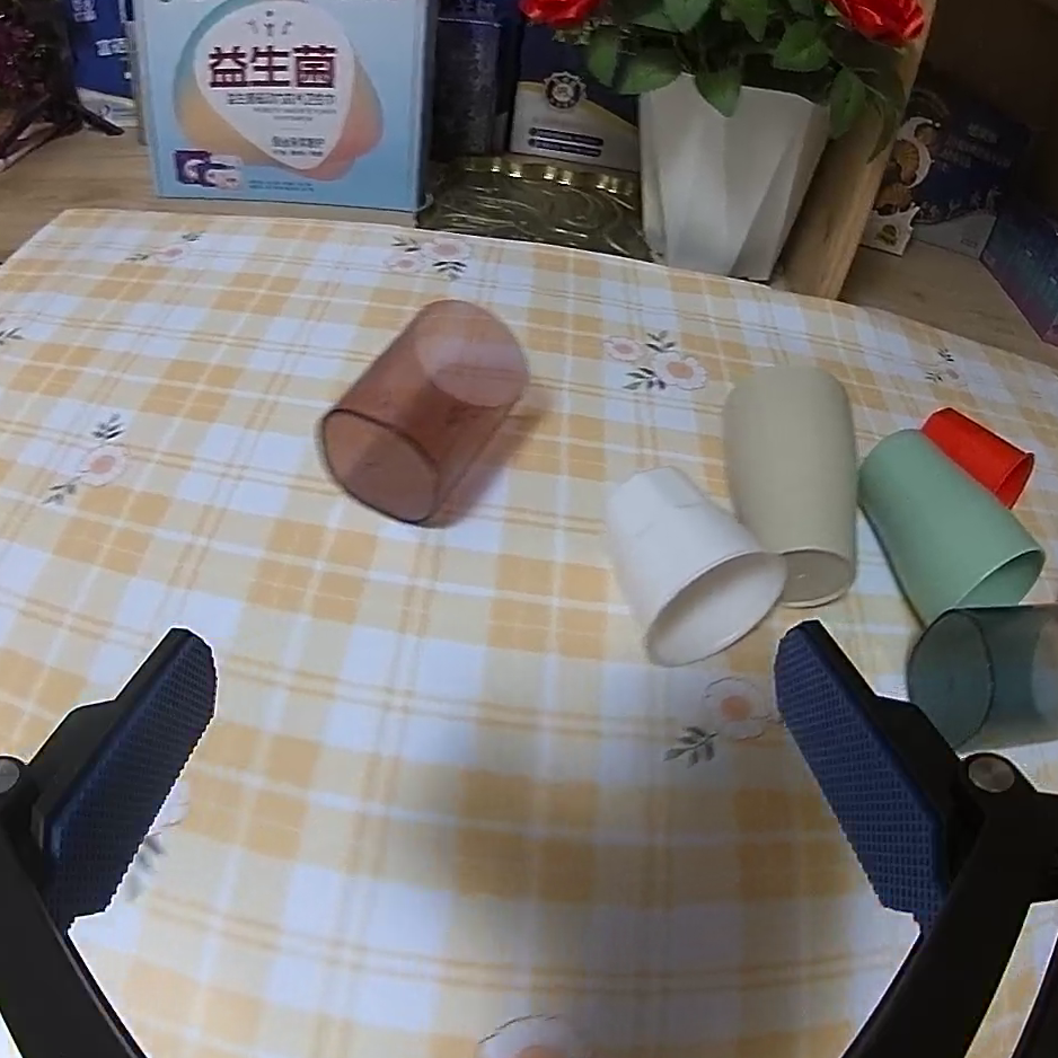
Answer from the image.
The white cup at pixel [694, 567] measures 0.056 m across.
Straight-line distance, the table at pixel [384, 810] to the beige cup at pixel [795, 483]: 0.222 m.
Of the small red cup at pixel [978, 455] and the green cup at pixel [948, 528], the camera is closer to the green cup.
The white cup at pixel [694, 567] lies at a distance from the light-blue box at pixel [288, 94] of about 0.531 m.
